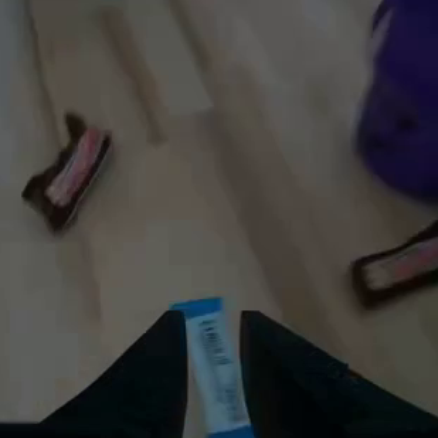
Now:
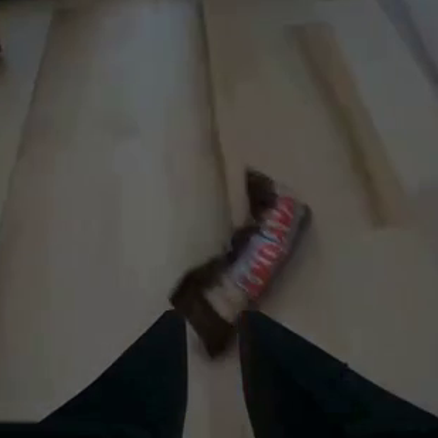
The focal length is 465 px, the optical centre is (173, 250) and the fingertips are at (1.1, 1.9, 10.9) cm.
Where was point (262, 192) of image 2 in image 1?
[77, 127]
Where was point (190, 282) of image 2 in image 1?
[35, 185]
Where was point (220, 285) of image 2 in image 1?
[53, 184]
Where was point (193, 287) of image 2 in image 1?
[38, 188]
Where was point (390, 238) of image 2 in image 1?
[162, 149]
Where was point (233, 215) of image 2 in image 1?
[60, 139]
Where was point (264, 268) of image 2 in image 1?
[82, 172]
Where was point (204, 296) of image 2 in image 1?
[45, 193]
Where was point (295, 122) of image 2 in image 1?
[99, 77]
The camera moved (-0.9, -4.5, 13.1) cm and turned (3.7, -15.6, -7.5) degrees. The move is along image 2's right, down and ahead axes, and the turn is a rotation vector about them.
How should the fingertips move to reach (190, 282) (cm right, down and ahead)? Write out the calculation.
Same point in image 1: (35, 185)
Lens distortion: small
With the camera's turn undone = (35, 185) rotated by (-3.7, 15.6, 7.5) degrees = (173, 209)
Parallax in y = 209 - 282 = -73 px
Pixels from centre = 209 - 250 = -41 px
Depth = (focal length · move down - pixels from centre · move ahead) / parallax = (465 · (-4.5) - (-41) · 13.1) / (-73) = (-2092.5 - (-537.1)) / (-73) = -1555.4 / (-73) = 21.3 cm
Right of the camera = (x - centre x) · depth / focal length = (190 - 173) · 21.3 / 465 = 0.8 cm
Down from the camera = (y - centre y) · depth / focal length = (282 - 250) · 21.3 / 465 = 1.5 cm
Offset = (right, down, depth) - fingertips = (0.8, 1.5, 21.3) - (1.1, 1.9, 10.9) = (-0.3, -0.4, 10.4) cm
Between the fingers? no
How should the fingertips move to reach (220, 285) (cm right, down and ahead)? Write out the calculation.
Same point in image 1: (53, 184)
Lens distortion: small
With the camera's turn undone = (53, 184) rotated by (-3.7, 15.6, 7.5) degrees = (190, 210)
Parallax in y = 210 - 285 = -75 px
Pixels from centre = 210 - 250 = -40 px
Depth = (focal length · move down - pixels from centre · move ahead) / parallax = (465 · (-4.5) - (-40) · 13.1) / (-75) = (-2092.5 - (-524)) / (-75) = -1568.5 / (-75) = 20.9 cm
Right of the camera = (x - centre x) · depth / focal length = (220 - 173) · 20.9 / 465 = 2.1 cm
Down from the camera = (y - centre y) · depth / focal length = (285 - 250) · 20.9 / 465 = 1.6 cm
Offset = (right, down, depth) - fingertips = (2.1, 1.6, 20.9) - (1.1, 1.9, 10.9) = (1.0, -0.3, 10.0) cm
Between the fingers? no
